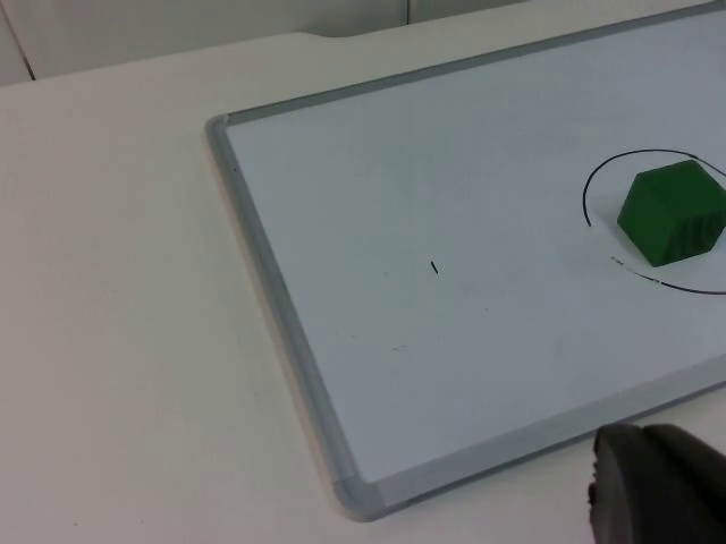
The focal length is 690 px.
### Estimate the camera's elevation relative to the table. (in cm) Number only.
37.9

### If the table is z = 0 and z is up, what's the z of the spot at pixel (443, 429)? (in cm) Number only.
0.0

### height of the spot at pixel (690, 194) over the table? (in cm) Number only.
5.5

